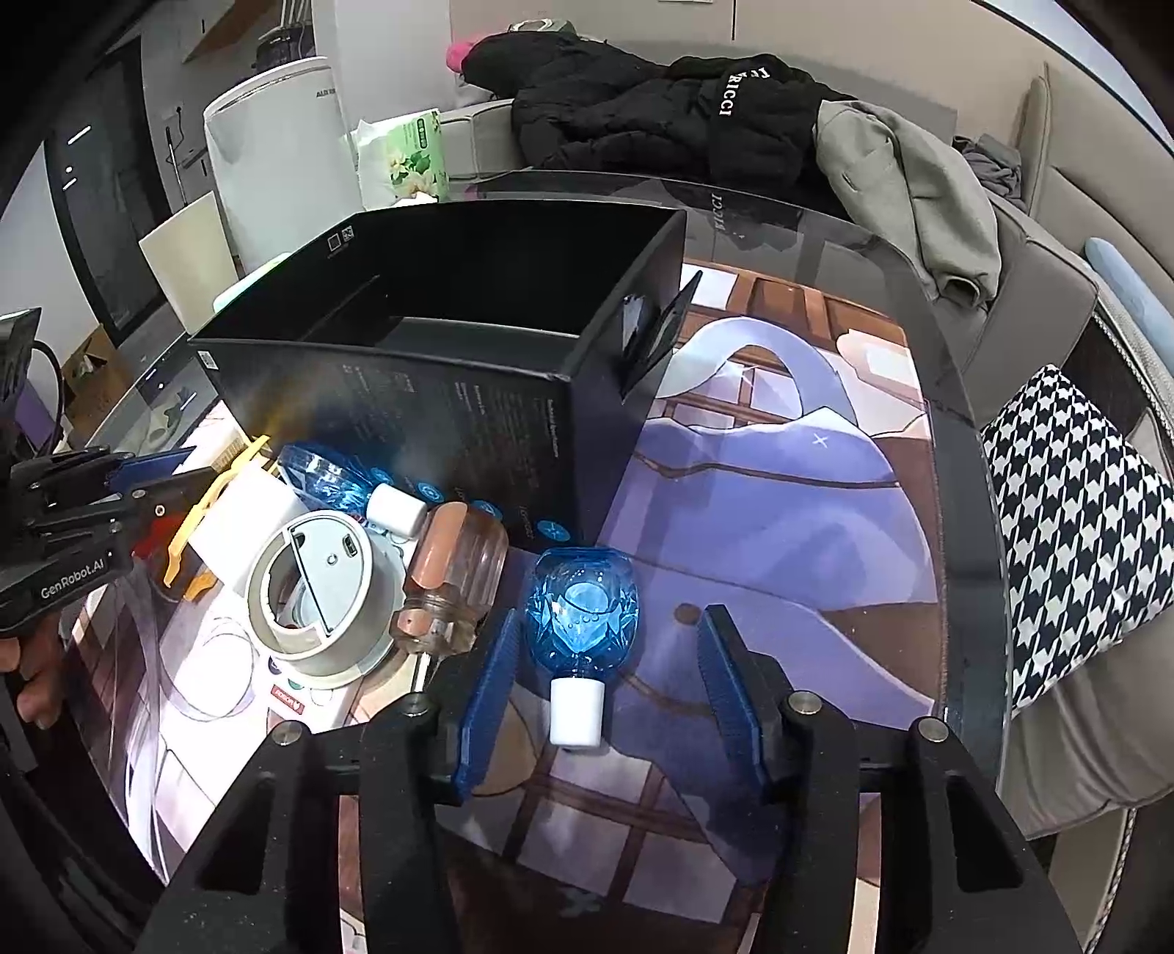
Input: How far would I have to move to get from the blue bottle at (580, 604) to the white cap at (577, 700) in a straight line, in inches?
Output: 1.0
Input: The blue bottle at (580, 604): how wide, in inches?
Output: 1.0
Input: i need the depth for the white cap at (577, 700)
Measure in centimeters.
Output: 10.4
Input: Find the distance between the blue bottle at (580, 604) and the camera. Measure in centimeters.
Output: 11.7
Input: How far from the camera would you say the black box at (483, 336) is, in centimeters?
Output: 21.3
